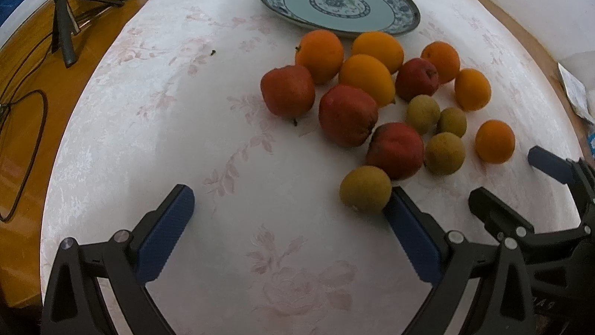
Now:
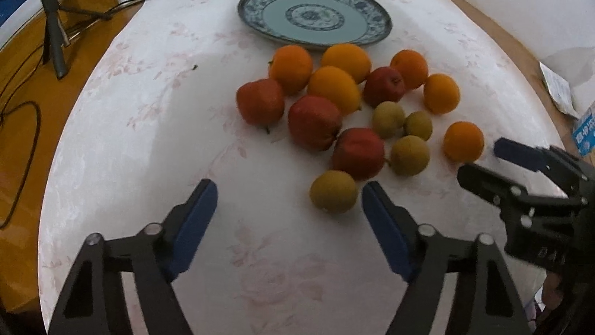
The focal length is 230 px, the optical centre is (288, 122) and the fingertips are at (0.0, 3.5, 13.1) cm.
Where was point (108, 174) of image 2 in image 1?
[116, 167]
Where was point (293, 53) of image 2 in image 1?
[322, 38]
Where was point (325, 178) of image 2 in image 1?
[356, 175]
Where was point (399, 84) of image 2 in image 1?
[433, 77]
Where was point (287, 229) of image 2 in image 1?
[315, 233]
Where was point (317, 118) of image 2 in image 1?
[352, 110]
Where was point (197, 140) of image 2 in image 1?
[216, 132]
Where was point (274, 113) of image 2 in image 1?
[303, 104]
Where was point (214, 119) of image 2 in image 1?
[235, 109]
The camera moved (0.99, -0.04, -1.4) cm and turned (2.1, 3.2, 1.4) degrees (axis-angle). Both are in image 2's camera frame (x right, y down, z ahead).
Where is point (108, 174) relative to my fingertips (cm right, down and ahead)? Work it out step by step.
In image 1: (116, 167)
Lens distortion: too large to triangulate
Estimated depth ≈ 12.5 cm
Right of the camera ≈ -13.0 cm
Down from the camera ≈ 3.8 cm
From the fingertips = (right, down, depth) − fingertips = (-13.0, 3.8, 12.5) − (0.0, 3.5, 13.1) = (-13.0, 0.3, -0.6) cm
Between the fingers? no
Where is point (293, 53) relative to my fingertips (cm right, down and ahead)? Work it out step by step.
In image 1: (322, 38)
Lens distortion: too large to triangulate
Estimated depth ≈ 15.6 cm
Right of the camera = (x − centre x) × depth ÷ focal length = (293 − 288) × 15.6 ÷ 230 = 0.3 cm
Down from the camera = (y − centre y) × depth ÷ focal length = (53 − 122) × 15.6 ÷ 230 = -4.7 cm
From the fingertips = (right, down, depth) − fingertips = (0.3, -4.7, 15.6) − (0.0, 3.5, 13.1) = (0.3, -8.2, 2.5) cm
Between the fingers? no
